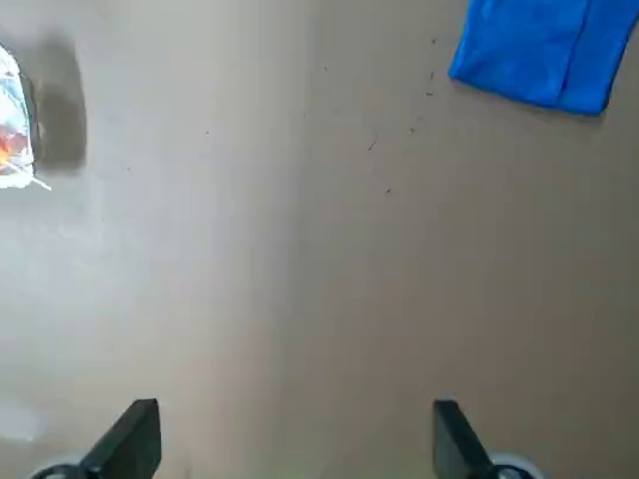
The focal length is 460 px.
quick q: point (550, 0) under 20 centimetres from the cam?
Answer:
Nope
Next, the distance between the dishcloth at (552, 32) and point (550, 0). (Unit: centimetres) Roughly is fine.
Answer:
3 centimetres
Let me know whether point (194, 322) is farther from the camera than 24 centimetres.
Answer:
Yep
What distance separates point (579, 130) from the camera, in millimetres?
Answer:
512 millimetres
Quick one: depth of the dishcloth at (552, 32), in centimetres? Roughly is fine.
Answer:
48 centimetres
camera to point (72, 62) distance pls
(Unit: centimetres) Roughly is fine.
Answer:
53 centimetres
